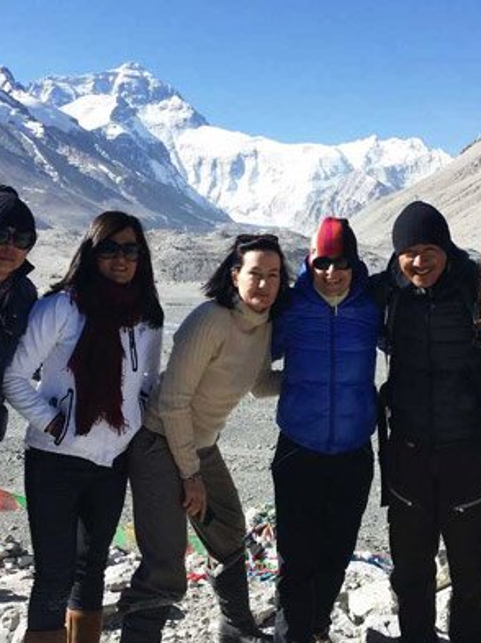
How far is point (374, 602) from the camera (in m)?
4.574
